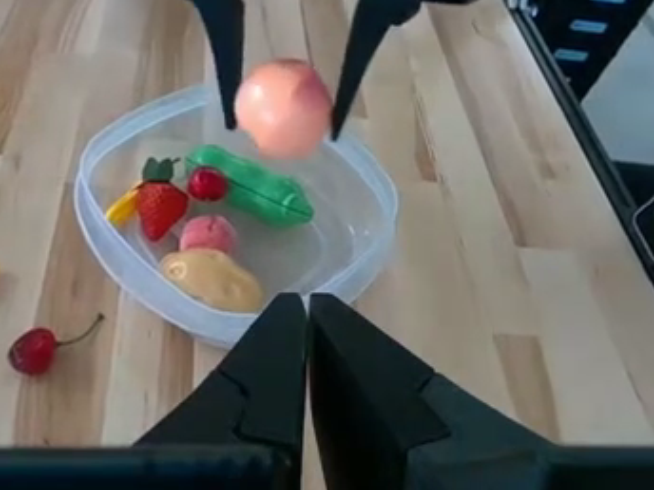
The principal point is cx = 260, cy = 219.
Tell me the x, y and z of the tan potato as seen from the camera, in cm, with x right, y up, z forward. [-2.4, -3.0, 32.9]
In cm, what are the coordinates of the green pepper in a camera-aligned frame (x right, y up, z forward) whose origin is the gripper's fingertip point? [-1.4, 3.7, 27.5]
